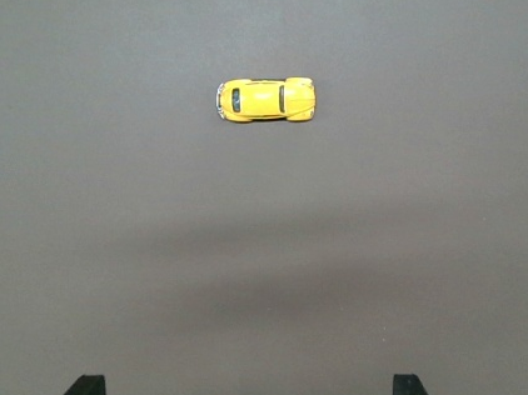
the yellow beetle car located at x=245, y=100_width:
0.043 m
